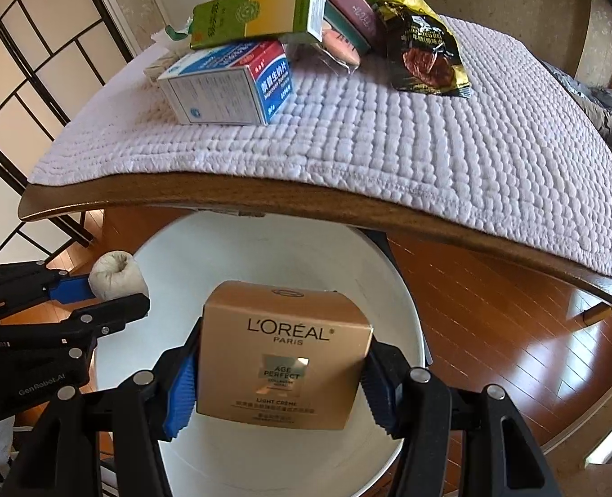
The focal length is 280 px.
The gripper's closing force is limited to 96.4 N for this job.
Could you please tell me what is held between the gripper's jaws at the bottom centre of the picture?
A L'Oréal cream box

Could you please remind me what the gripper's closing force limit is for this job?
The gripper's closing force is limited to 96.4 N.

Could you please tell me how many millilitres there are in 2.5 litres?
There are 2500 millilitres in 2.5 litres.

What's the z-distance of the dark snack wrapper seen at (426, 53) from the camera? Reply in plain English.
From where the picture was taken, the dark snack wrapper seen at (426, 53) is about 16.3 cm away.

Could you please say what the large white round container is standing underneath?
The covered table

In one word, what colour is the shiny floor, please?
Brown

